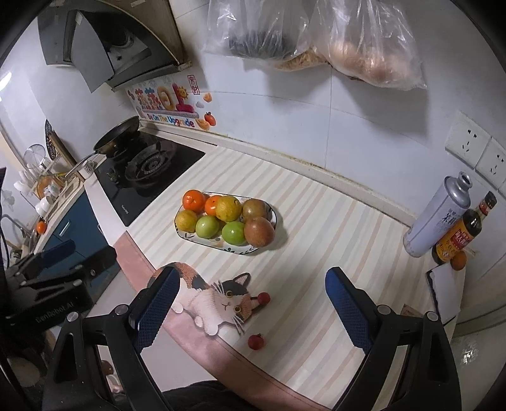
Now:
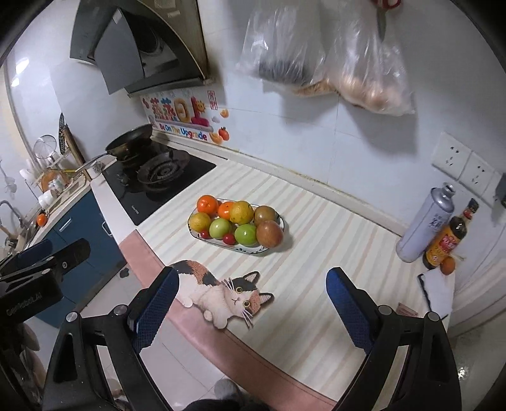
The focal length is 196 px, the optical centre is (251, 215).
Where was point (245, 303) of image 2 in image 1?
[236, 309]
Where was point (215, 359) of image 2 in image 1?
[208, 366]
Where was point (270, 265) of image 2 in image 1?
[262, 265]
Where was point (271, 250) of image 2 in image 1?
[262, 249]
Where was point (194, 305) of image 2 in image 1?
[184, 311]
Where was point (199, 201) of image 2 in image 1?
[184, 197]
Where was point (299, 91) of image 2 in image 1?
[283, 65]
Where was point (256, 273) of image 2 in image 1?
[247, 275]
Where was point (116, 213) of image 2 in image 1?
[107, 215]
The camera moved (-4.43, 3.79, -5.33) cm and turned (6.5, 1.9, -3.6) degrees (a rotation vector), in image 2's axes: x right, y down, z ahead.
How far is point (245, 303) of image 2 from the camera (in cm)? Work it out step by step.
Same point in image 1: (236, 309)
Lens distortion: too large to triangulate
Depth by eye ≈ 40.5 cm
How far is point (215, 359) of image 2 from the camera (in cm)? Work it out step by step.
Same point in image 1: (208, 366)
Lens distortion: too large to triangulate
Depth by eye ≈ 32.1 cm
